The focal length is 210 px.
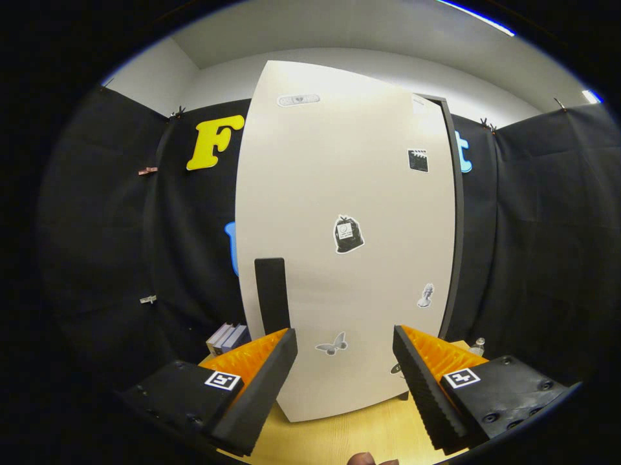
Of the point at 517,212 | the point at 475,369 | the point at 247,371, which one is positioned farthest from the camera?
the point at 517,212

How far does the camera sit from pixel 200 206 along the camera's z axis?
0.797 metres

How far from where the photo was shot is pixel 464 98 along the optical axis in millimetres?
786

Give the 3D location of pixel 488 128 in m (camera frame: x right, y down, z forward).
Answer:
(1.003, -0.750, 0.771)

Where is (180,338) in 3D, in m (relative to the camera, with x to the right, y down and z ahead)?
(-0.642, 0.547, 0.737)

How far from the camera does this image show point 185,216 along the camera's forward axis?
0.797 meters

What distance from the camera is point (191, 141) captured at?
790 millimetres

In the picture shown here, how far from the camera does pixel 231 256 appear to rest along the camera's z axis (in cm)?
79.7

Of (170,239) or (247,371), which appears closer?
(247,371)

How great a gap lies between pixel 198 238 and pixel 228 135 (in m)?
0.509

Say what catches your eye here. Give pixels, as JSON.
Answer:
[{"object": "light wooden table", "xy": [347, 436]}, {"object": "plain white wall", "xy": [378, 70]}, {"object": "small clear bottle", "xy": [479, 347]}, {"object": "shoe cabinet door", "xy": [347, 245]}, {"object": "dark upright handle", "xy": [270, 294]}, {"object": "black cloth wall", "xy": [548, 245]}]

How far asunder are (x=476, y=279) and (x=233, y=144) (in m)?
1.380

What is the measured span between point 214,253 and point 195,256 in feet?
0.297

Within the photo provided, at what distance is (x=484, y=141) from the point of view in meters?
0.784

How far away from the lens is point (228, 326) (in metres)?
0.581

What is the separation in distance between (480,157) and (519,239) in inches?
21.54

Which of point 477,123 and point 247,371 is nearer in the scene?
point 247,371

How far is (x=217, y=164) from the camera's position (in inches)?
31.12
